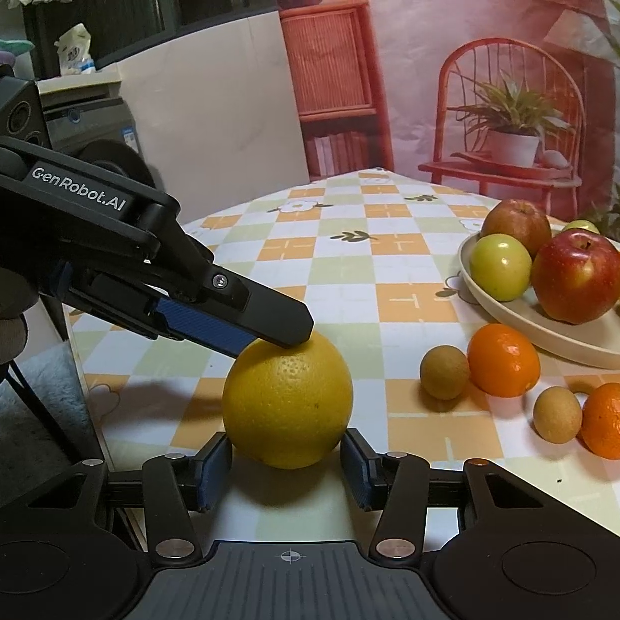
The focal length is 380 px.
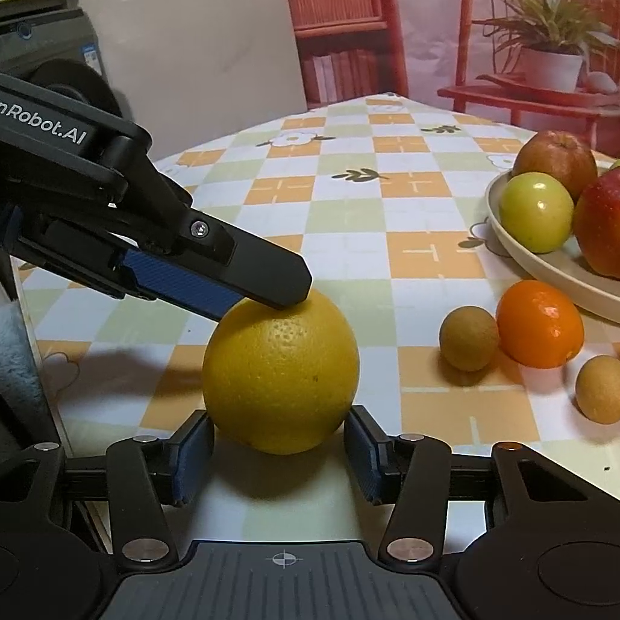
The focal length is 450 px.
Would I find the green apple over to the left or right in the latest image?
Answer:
Right.
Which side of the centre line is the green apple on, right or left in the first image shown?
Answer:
Right.
